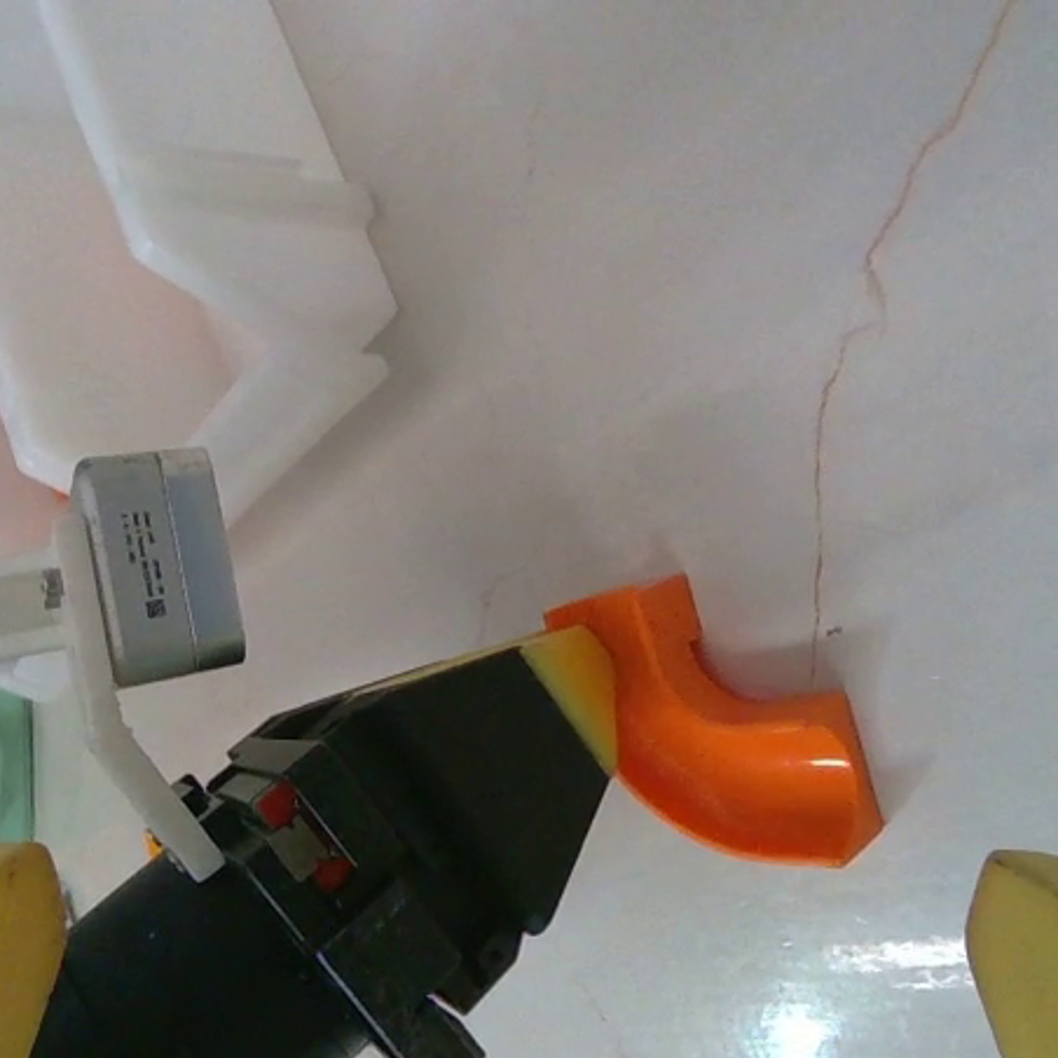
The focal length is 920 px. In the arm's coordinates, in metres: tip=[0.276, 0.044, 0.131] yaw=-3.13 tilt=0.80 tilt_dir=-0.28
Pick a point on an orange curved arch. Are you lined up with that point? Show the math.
Orange curved arch: at (743, 761)
Spot straight below the gripper: (952, 623)
Error right in the image ≈ -0.035 m
Error up in the image ≈ -0.039 m
Image right, in the arm's axes = (cos(yaw), sin(yaw)) = (cos(-3.13), sin(-3.13)) = (-1.000, -0.012)
Image up, in the arm's axes = (-sin(yaw), cos(yaw)) = (0.012, -1.000)
Move = error right * image right + error up * image up = -0.035 * (-1.000, -0.012) + (-0.039) * (0.012, -1.000) = (0.035, 0.039) m
Target = tip + move = (0.276, 0.044) + (0.035, 0.039) = (0.311, 0.083) m
Length of the move = sqrt(0.035^2 + 0.039^2) = 0.052 m
Lined up (within 0.02 m)? 0.052 >= 0.02, so no
